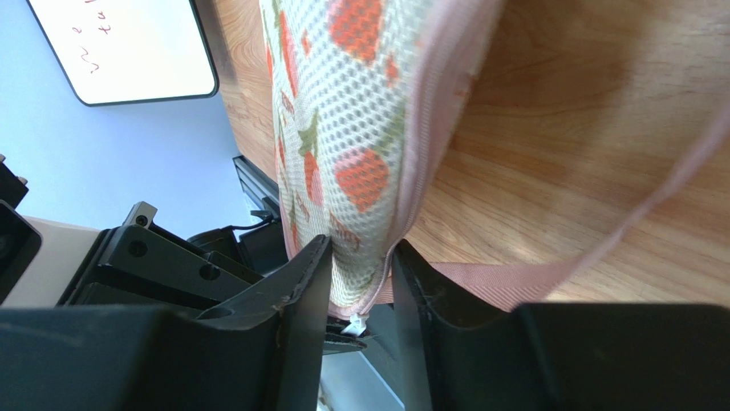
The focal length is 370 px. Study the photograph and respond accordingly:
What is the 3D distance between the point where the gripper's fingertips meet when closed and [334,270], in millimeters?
17

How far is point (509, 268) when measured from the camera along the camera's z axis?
6.46 inches

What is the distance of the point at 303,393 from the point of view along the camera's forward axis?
0.080 meters

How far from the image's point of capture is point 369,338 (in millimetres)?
369

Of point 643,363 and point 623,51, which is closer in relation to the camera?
point 643,363

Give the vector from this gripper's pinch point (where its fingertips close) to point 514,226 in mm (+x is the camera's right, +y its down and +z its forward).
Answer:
(65, -8, 3)

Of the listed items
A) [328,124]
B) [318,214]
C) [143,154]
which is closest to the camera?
[328,124]

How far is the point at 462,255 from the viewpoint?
191 mm

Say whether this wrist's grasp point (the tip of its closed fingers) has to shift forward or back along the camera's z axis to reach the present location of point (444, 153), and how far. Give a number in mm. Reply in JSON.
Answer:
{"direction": "forward", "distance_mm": 26}

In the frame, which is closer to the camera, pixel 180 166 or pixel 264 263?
pixel 264 263

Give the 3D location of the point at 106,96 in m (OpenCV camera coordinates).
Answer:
(-0.392, -0.166, 0.562)

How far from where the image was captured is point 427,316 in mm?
73

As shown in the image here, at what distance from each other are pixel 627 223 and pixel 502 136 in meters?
0.051

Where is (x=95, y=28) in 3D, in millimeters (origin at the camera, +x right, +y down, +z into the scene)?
(-365, -242, 501)

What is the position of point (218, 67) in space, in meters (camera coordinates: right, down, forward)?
(-0.214, -0.206, 0.552)

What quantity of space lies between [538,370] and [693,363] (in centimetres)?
1.3

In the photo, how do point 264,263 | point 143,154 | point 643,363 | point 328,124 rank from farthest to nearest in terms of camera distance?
point 143,154, point 264,263, point 328,124, point 643,363

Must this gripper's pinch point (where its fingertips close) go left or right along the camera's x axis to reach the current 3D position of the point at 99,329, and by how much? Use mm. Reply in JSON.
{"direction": "left", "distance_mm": 23}

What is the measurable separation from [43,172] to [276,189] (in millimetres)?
399

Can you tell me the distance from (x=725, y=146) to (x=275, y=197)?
501 mm

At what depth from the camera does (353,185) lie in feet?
0.419

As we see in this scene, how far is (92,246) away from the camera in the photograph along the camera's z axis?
171mm

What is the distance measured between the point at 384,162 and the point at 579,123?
2.44 inches

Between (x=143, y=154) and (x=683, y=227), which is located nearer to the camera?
(x=683, y=227)

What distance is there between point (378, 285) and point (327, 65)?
0.086 m

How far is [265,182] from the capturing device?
1.957ft

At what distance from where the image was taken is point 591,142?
0.112 meters
